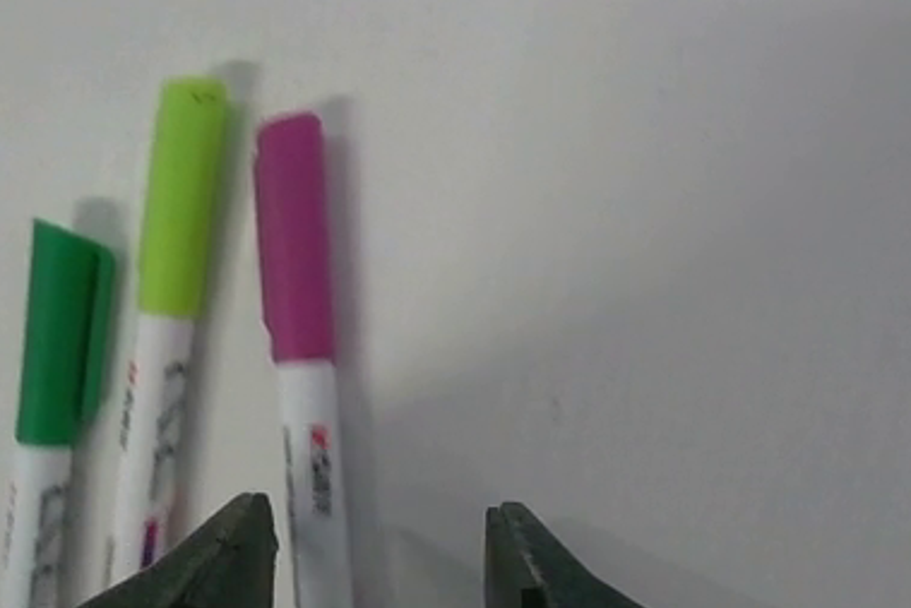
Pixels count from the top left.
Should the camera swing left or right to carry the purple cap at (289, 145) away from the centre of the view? Right.
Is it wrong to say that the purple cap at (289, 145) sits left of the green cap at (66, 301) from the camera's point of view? Yes.
